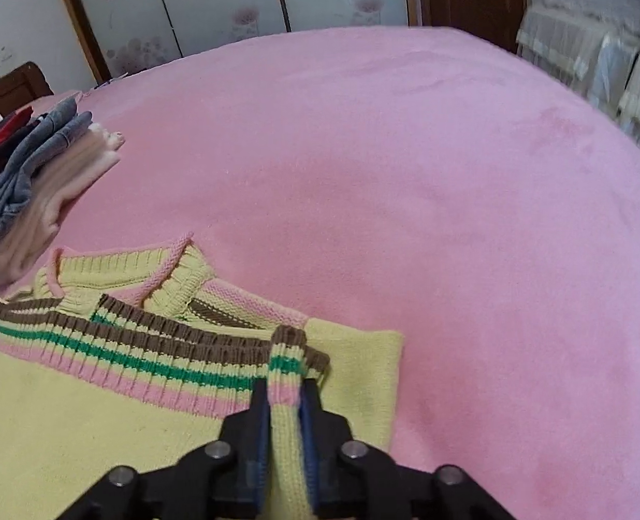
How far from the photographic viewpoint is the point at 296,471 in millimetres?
87

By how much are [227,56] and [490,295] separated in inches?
37.70

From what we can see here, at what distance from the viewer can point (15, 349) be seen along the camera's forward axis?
0.454 ft

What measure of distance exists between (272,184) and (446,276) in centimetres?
14.3

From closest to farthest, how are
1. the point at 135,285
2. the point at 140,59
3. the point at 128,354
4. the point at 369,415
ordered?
the point at 369,415 < the point at 128,354 < the point at 135,285 < the point at 140,59

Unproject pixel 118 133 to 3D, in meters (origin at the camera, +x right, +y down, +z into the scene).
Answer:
(-0.301, -0.210, 0.390)

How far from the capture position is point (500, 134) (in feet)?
0.88

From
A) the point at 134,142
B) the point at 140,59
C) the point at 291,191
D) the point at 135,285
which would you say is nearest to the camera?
the point at 135,285

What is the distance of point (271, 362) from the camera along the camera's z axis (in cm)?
12.1

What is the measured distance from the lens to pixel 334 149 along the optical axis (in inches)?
10.27

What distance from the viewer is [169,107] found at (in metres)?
0.47

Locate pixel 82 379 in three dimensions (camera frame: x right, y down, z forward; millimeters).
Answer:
(-129, 62, 127)

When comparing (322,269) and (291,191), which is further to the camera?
(291,191)

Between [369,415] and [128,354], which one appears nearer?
[369,415]

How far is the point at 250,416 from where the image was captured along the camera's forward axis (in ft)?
0.29

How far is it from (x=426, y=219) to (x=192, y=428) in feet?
0.57

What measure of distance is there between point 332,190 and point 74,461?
0.23 m

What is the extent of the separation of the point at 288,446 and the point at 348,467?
0.111 feet

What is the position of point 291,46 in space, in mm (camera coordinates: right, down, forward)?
(-57, -596, 729)

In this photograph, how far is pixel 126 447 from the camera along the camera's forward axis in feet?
0.34

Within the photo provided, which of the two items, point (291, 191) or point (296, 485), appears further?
point (291, 191)

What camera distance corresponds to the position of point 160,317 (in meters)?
0.15

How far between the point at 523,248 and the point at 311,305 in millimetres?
135
